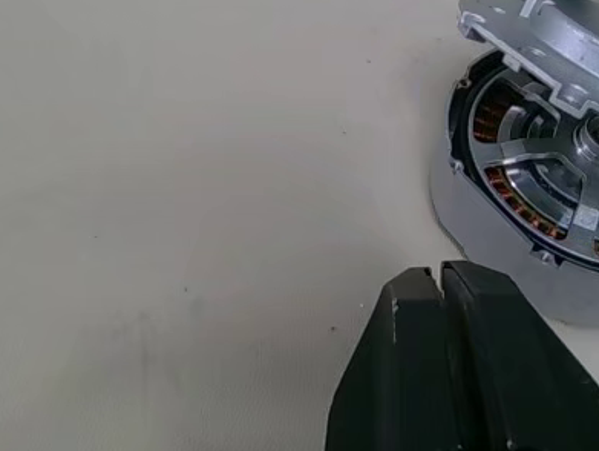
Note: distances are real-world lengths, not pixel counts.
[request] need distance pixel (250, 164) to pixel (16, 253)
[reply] Approximately 6.1 centimetres.
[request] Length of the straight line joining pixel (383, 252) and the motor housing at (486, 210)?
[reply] Approximately 3.0 centimetres.
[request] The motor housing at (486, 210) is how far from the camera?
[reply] Approximately 14.7 centimetres.
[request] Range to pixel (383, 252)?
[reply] Approximately 16.2 centimetres.
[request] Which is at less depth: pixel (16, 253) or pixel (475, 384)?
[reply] Pixel (475, 384).
